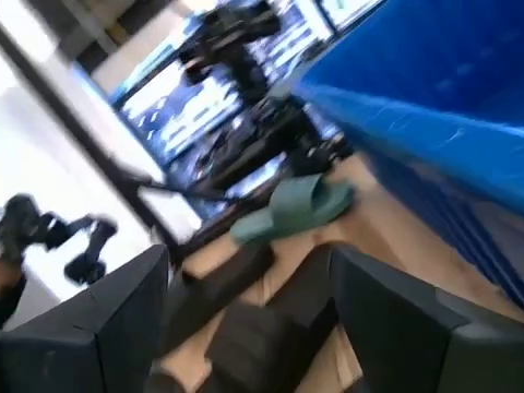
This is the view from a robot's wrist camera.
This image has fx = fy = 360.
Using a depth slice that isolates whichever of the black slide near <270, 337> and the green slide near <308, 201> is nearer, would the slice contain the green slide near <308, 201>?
No
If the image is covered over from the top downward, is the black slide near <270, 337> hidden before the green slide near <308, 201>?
No
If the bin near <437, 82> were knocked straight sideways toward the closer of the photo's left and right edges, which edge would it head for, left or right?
Right
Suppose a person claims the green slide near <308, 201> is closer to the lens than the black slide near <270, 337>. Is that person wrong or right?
Wrong
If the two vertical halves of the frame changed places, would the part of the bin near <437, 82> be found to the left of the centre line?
Yes
